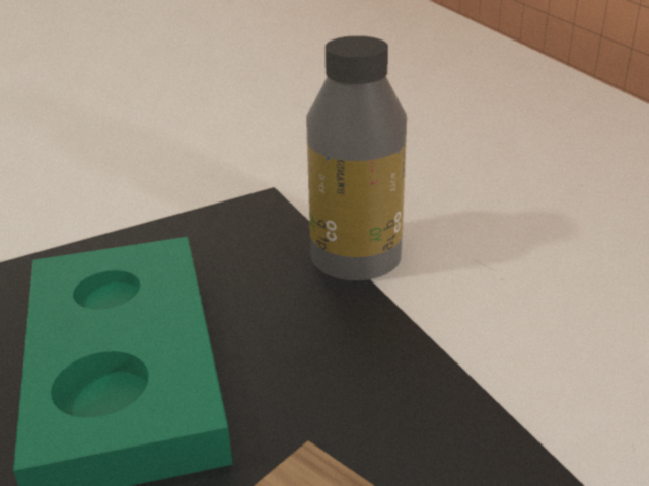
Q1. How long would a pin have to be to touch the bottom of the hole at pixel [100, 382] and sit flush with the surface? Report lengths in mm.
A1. 11

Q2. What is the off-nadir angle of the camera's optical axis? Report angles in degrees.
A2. 57

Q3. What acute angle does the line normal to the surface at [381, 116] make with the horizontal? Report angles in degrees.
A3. 27

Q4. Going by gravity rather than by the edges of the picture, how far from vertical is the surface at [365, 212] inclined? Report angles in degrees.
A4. 0

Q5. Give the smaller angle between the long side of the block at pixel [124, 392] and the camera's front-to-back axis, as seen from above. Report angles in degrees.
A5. 14

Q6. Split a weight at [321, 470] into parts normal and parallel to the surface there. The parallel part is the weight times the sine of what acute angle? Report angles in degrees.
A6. 0

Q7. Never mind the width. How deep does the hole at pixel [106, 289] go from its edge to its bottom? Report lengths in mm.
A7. 7

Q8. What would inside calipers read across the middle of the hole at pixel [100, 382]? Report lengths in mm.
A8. 39

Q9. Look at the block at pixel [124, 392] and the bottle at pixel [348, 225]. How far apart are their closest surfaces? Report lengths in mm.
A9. 64

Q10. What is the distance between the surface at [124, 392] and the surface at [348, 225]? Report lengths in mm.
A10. 136

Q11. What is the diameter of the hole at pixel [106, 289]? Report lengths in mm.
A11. 31

